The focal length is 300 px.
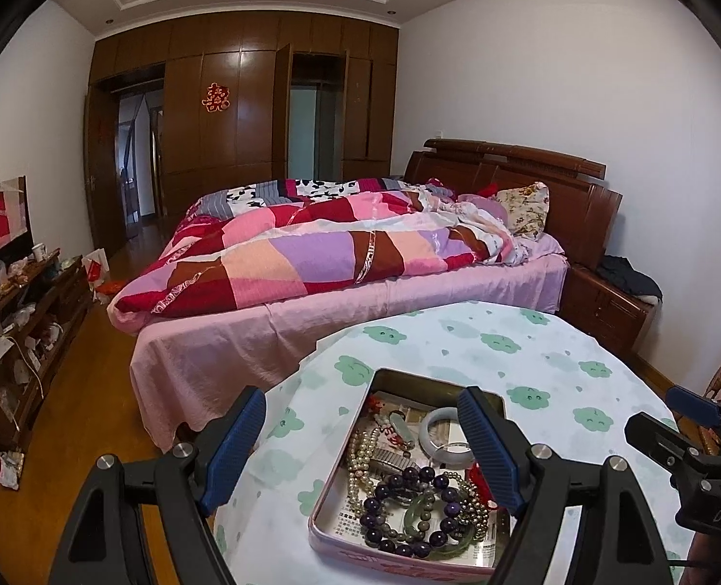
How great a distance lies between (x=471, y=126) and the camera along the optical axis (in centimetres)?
218.9

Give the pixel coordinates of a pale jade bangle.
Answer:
(447, 434)

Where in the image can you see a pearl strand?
(358, 460)

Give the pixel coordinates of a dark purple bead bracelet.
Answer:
(406, 509)

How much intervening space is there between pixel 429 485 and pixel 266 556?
14.9 centimetres

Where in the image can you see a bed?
(338,248)

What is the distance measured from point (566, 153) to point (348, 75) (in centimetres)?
242.5

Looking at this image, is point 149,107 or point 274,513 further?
point 149,107

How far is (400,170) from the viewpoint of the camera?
329.7cm

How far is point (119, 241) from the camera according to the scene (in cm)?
275.1

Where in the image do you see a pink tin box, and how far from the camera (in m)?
[353, 547], 0.138 m

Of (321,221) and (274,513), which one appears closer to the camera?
(274,513)

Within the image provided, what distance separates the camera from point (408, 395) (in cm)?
32.4

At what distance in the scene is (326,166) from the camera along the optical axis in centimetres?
346.0

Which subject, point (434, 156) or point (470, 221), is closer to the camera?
point (470, 221)

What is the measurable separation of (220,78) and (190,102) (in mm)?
384

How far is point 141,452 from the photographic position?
0.738 m

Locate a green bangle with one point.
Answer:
(435, 523)

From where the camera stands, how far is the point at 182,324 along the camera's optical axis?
0.688 m

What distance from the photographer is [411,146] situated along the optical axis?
118.98 inches

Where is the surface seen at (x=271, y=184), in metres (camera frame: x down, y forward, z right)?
(-0.763, 1.924, -0.618)

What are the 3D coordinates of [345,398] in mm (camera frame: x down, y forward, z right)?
(121, 324, -17)

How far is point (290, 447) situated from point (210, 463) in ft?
0.734
